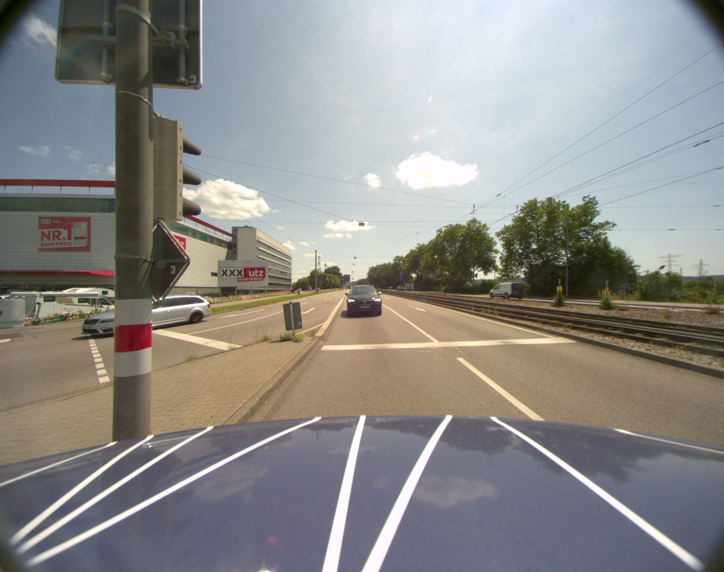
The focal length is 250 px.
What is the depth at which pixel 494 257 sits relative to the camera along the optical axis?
53317 millimetres

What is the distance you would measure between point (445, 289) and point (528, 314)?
190 ft

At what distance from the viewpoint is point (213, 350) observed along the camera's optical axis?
7.18 meters

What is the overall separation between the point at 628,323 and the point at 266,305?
79.4ft

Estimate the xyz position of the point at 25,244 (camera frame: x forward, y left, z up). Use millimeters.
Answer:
(59607, 79273, 10437)

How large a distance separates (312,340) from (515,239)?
4075cm

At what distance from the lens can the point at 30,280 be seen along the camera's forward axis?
59674 mm

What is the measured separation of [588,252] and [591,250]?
737mm

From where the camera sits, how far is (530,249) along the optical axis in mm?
36785

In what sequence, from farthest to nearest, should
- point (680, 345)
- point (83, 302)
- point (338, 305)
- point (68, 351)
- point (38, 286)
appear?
point (38, 286) > point (83, 302) > point (338, 305) > point (68, 351) > point (680, 345)

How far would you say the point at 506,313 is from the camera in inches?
592

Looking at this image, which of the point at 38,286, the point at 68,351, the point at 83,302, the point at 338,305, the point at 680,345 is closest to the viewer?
the point at 680,345

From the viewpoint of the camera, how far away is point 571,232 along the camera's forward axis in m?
33.0

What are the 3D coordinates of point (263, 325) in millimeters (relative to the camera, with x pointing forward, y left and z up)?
(11616, 4559, -1683)

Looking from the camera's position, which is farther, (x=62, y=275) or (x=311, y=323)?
(x=62, y=275)

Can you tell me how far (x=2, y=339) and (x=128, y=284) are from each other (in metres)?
69.7

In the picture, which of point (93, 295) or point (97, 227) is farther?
point (97, 227)

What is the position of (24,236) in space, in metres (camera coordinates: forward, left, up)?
(59.59, 79.41, 12.29)

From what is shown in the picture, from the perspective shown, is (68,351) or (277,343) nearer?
(277,343)

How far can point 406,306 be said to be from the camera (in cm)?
1832

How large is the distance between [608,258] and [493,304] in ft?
70.0

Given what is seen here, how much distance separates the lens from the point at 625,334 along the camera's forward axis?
28.2 feet

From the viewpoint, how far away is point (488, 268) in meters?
53.9
